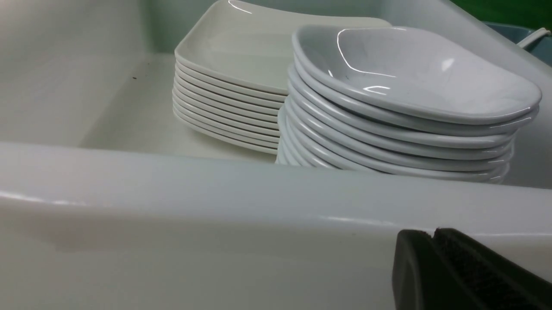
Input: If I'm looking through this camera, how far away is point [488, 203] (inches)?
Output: ~5.0 in
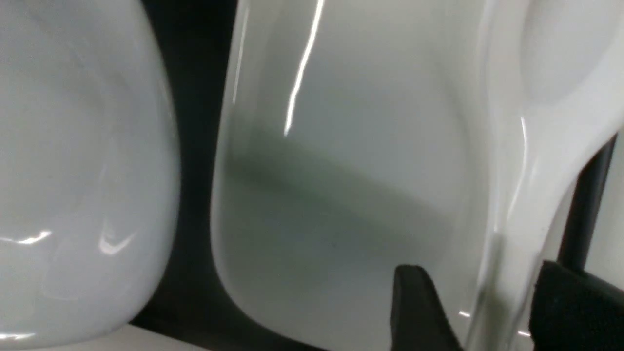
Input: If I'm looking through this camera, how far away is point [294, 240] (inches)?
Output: ~5.3 in
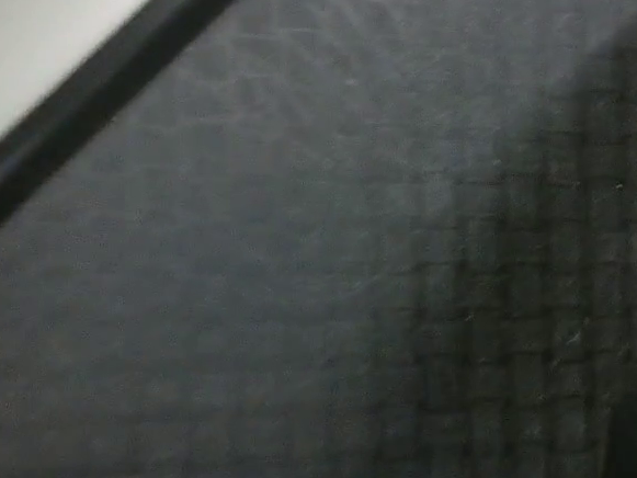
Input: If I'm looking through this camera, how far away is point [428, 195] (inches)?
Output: ~8.8 in
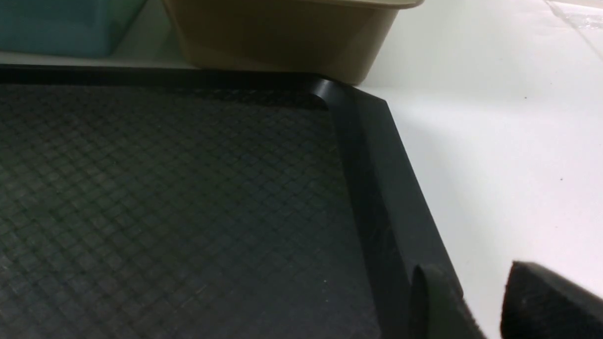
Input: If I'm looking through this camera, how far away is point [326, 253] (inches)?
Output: ~10.6 in
